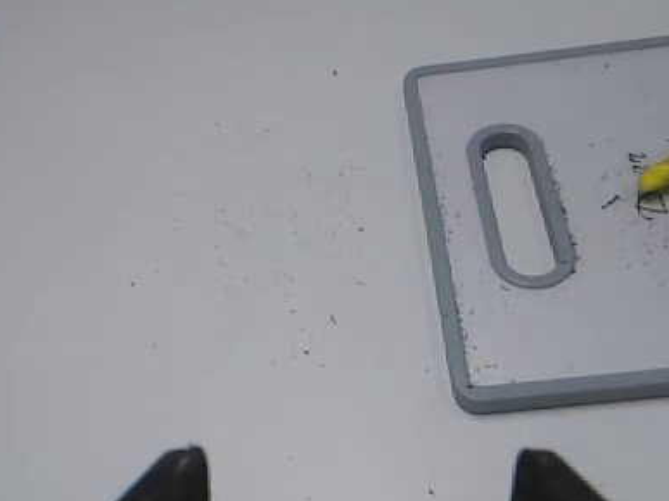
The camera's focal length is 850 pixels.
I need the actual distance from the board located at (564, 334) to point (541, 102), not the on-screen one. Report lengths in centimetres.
The actual distance between the board located at (564, 334) and point (541, 102) is close to 15.5 centimetres.
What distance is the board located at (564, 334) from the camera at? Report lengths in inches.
The board located at (564, 334) lies at roughly 14.9 inches from the camera.
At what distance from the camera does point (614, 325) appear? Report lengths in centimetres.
The z-distance from the camera to point (614, 325) is 37.8 centimetres.
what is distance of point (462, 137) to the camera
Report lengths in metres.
Point (462, 137) appears at a camera distance of 0.465 metres.
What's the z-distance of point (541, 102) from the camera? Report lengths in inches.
Point (541, 102) is at a depth of 18.7 inches.
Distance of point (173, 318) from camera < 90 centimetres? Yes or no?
yes
